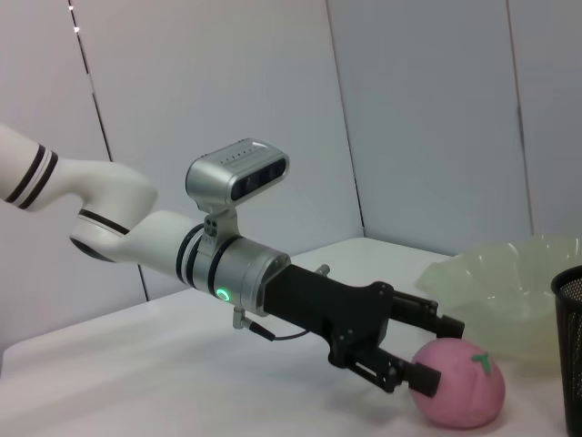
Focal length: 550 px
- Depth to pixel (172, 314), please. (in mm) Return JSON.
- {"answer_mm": 773}
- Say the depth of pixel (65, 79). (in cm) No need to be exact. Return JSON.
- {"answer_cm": 80}
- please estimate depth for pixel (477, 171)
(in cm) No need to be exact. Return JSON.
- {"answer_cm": 70}
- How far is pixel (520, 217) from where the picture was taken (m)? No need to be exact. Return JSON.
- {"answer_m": 0.66}
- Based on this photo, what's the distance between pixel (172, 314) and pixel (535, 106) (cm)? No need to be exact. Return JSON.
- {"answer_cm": 53}
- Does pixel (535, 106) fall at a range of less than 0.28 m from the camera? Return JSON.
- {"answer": false}
